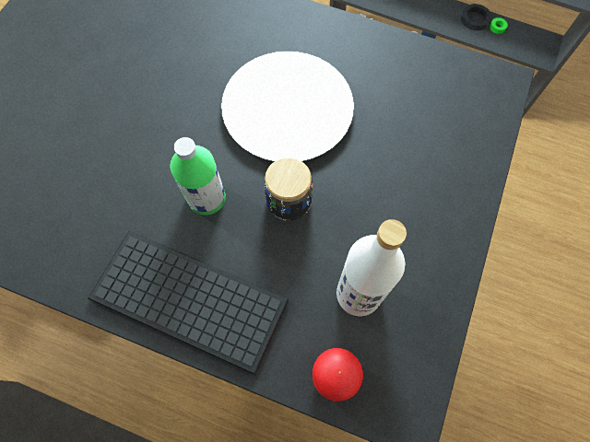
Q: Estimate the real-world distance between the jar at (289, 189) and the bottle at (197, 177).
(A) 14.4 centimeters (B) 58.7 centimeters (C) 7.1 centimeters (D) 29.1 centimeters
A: (A) 14.4 centimeters
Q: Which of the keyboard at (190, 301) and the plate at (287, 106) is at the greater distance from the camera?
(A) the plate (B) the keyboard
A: (A) the plate
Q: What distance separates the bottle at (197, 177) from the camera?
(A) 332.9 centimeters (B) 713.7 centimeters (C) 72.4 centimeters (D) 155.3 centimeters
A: (C) 72.4 centimeters
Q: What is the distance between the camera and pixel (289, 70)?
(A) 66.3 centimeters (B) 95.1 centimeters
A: (B) 95.1 centimeters
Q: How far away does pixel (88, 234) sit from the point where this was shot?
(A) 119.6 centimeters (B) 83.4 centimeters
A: (B) 83.4 centimeters
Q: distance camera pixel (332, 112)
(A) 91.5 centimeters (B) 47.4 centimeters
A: (A) 91.5 centimeters
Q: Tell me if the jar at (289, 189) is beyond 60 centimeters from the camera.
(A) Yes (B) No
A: (A) Yes
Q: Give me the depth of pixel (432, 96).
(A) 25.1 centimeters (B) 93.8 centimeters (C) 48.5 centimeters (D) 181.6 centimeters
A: (B) 93.8 centimeters
